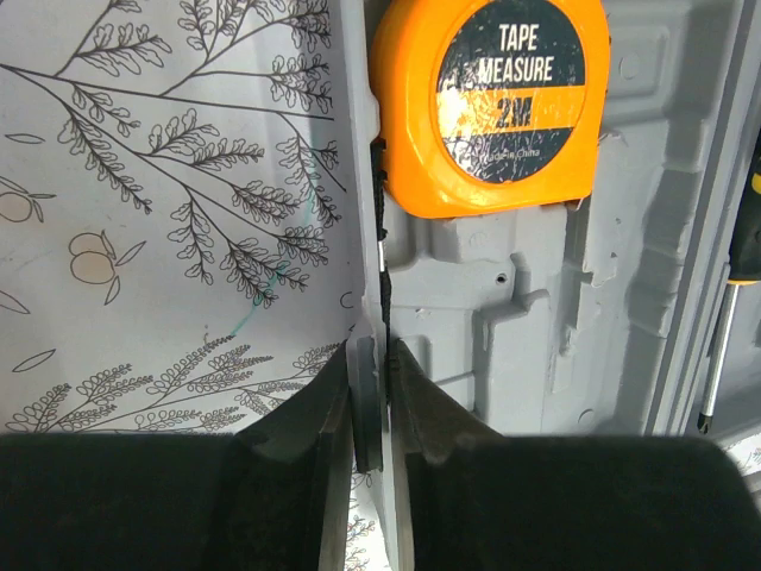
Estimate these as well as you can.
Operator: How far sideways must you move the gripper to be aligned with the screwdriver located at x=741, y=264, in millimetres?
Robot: 133 to the right
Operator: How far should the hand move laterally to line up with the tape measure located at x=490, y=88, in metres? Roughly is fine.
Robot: 0.03 to the right
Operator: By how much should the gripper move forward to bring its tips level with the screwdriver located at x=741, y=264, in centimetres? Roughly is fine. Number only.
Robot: 3
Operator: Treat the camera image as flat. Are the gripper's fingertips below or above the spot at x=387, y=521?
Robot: above
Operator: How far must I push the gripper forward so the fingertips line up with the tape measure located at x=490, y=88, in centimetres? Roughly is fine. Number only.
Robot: 2
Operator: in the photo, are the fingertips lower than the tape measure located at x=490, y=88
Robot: yes
